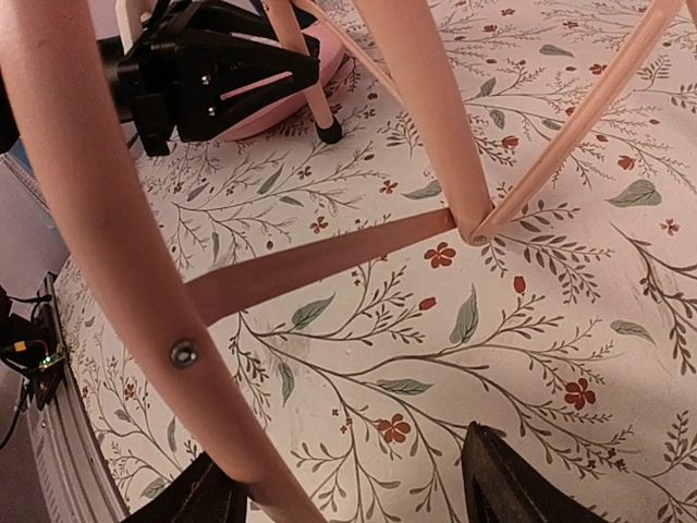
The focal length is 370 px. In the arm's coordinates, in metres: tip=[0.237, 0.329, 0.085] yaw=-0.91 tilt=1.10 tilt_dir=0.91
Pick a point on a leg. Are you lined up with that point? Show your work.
Leg: pixel (120, 240)
Going straight down, the gripper lands at: (355, 449)
Offset right in the picture ≈ 0.004 m
Offset up in the picture ≈ 0.017 m
Picture right, in the arm's axes = (cos(yaw), sin(yaw)) = (cos(-0.91), sin(-0.91)) = (0.614, -0.790)
Picture up, in the arm's axes = (-sin(yaw), cos(yaw)) = (0.790, 0.614)
Move = offset right × picture right + offset up × picture up = 0.004 × (0.614, -0.790) + 0.017 × (0.790, 0.614) = (0.016, 0.007) m
Target = tip + move = (0.237, 0.329) + (0.016, 0.007) = (0.253, 0.336) m
Length of the move = √(0.016² + 0.007²) = 0.017 m
Lined up (within 0.02 m)? 0.017 < 0.02, so yes
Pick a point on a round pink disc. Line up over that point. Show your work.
Round pink disc: pixel (285, 109)
Going straight down, the gripper lands at: (355, 449)
Offset right in the picture ≈ -0.092 m
Offset up in the picture ≈ 0.301 m
Picture right, in the arm's axes = (cos(yaw), sin(yaw)) = (cos(-0.91), sin(-0.91)) = (0.614, -0.790)
Picture up, in the arm's axes = (-sin(yaw), cos(yaw)) = (0.790, 0.614)
Move = offset right × picture right + offset up × picture up = -0.092 × (0.614, -0.790) + 0.301 × (0.790, 0.614) = (0.181, 0.257) m
Target = tip + move = (0.237, 0.329) + (0.181, 0.257) = (0.418, 0.586) m
Length of the move = √(0.181² + 0.257²) = 0.314 m
Lined up to begin with (within 0.02 m)? 0.314 ≥ 0.02, so no
